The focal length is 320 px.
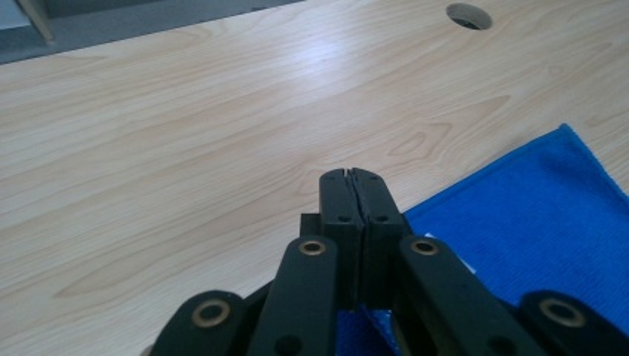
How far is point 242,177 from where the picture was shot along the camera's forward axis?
0.194 meters

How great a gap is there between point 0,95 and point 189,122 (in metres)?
0.122

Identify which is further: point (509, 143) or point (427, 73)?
point (427, 73)

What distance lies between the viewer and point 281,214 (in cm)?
18.3

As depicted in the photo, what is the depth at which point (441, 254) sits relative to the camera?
7.1 centimetres

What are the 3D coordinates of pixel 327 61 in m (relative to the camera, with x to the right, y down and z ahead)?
(0.010, -0.096, 0.264)

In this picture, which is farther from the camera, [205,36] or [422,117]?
[205,36]

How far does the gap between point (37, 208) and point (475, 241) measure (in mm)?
241

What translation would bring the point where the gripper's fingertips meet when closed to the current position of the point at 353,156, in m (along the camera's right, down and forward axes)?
(0.016, -0.022, 0.099)

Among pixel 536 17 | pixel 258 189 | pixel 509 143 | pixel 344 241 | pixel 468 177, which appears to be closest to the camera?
pixel 344 241

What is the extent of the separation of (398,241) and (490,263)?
0.130 metres

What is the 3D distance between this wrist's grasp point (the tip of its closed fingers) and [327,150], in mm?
102

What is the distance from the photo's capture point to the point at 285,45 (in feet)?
0.889

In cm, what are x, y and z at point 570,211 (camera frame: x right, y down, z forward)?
(16.4, 2.1, 20.5)

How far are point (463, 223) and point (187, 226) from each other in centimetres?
15.8

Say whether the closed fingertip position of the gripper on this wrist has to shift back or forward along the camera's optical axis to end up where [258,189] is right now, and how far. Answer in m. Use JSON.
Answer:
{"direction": "forward", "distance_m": 0.077}

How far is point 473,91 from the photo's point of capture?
0.264m

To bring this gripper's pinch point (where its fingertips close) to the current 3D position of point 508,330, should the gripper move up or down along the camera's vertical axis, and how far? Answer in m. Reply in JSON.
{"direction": "down", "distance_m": 0.016}

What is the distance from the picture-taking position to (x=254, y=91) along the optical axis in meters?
0.236

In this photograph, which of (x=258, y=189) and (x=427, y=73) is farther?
(x=427, y=73)

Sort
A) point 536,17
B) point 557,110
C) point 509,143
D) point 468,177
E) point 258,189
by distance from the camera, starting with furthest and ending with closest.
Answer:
point 536,17 > point 557,110 > point 509,143 > point 468,177 > point 258,189

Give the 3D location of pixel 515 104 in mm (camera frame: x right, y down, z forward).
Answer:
(163, -60, 260)

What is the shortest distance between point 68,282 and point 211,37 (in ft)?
0.669

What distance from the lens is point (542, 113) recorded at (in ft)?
0.846

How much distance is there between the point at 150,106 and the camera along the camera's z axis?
0.713 feet

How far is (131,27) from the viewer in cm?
115.1
